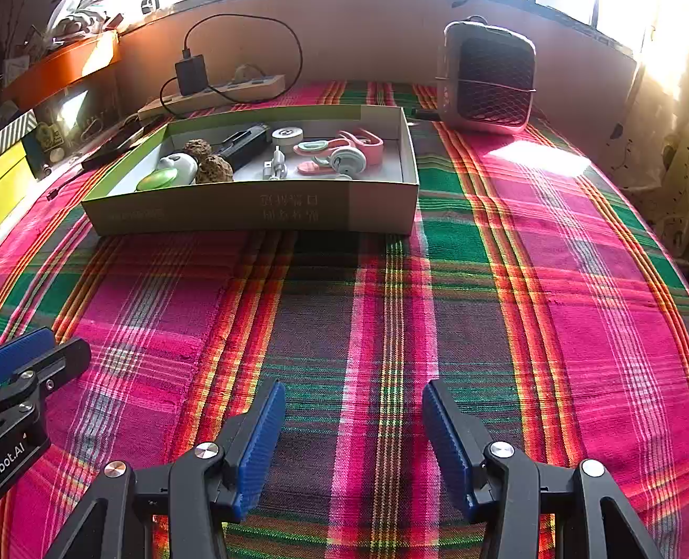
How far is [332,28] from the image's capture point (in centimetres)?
44.0

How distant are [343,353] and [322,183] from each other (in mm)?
90

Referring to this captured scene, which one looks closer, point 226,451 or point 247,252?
point 226,451

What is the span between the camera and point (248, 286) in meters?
0.166

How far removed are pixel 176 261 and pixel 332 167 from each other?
12.9 centimetres

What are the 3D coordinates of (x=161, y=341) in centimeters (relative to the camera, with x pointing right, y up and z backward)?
(-9.2, -3.0, -14.2)

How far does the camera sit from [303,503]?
0.094 metres

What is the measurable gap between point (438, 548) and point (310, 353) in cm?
9.6

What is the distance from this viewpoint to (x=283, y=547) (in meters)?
0.082

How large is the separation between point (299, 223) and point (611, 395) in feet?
0.651

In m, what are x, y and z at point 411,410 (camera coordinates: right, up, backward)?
(0.026, -0.051, -0.119)

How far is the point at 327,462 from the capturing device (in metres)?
0.105

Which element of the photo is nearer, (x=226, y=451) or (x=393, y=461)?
(x=226, y=451)

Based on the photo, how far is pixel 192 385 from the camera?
12.7 cm

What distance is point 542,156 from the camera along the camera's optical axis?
0.983ft

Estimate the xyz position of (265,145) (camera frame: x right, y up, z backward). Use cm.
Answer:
(-7.2, 12.4, -27.4)

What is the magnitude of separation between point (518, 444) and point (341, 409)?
0.245 feet

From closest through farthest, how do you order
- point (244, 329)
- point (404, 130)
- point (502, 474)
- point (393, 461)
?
1. point (502, 474)
2. point (393, 461)
3. point (244, 329)
4. point (404, 130)

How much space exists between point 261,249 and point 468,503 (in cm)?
16.4

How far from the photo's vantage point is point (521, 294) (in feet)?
0.521

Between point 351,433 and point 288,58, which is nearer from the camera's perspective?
point 351,433

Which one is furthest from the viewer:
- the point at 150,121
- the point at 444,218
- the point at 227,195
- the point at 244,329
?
the point at 150,121

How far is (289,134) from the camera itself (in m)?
0.257
